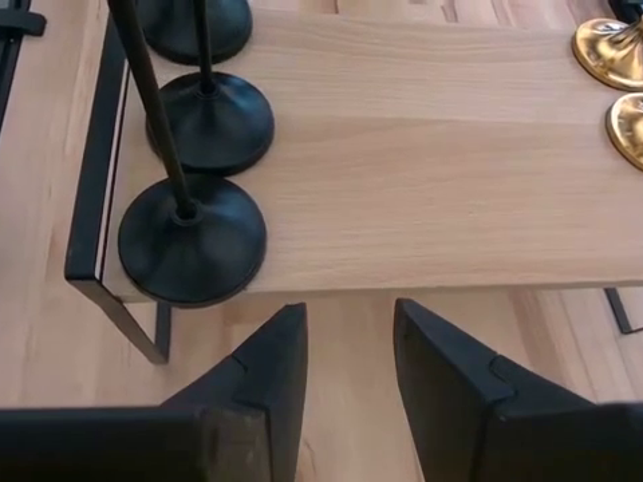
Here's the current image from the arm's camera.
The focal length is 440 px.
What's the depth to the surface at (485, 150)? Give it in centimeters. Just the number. 26.5
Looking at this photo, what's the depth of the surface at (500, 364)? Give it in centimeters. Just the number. 7.1
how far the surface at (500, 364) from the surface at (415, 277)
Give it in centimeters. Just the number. 15.0
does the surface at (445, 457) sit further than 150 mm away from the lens No
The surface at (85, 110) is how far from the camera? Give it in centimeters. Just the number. 39.8
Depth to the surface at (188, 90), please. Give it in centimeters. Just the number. 21.9
